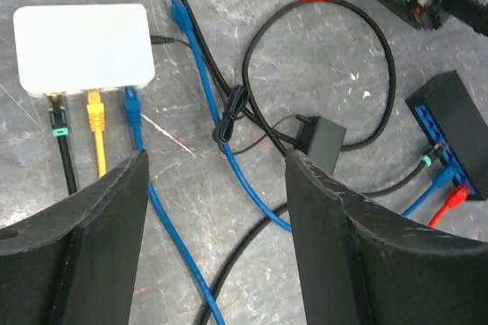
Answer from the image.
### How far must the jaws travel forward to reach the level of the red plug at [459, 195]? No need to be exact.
12cm.

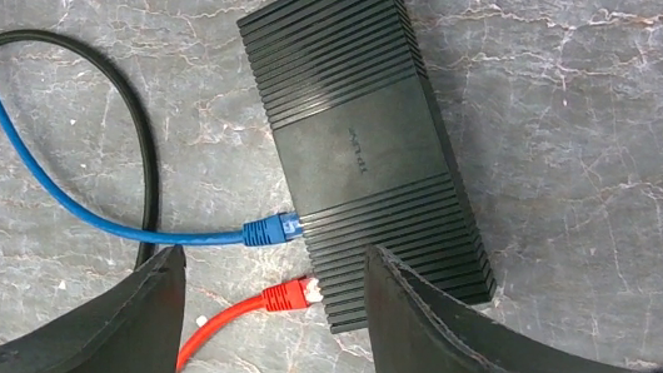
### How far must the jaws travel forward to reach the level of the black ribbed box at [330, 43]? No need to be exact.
10cm.

